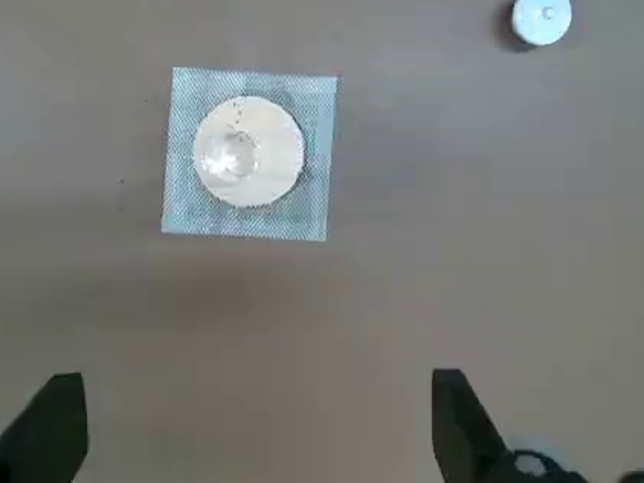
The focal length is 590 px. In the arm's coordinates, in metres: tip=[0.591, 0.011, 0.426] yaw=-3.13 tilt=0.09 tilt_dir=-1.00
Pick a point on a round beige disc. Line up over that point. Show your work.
Round beige disc: pixel (249, 145)
Where the gripper would land: (304, 222)
Offset right in the picture ≈ -0.040 m
Offset up in the picture ≈ 0.058 m
Picture right, in the arm's axes = (cos(yaw), sin(yaw)) = (cos(-3.13), sin(-3.13)) = (-1.000, -0.012)
Picture up, in the arm's axes = (-sin(yaw), cos(yaw)) = (0.012, -1.000)
Move = offset right × picture right + offset up × picture up = -0.040 × (-1.000, -0.012) + 0.058 × (0.012, -1.000) = (0.041, -0.058) m
Target = tip + move = (0.591, 0.011) + (0.041, -0.058) = (0.632, -0.047) m
Distance to move = √(0.041² + (-0.058)²) = 0.071 m
Lined up to begin with (within 0.02 m)? 0.071 ≥ 0.02, so no
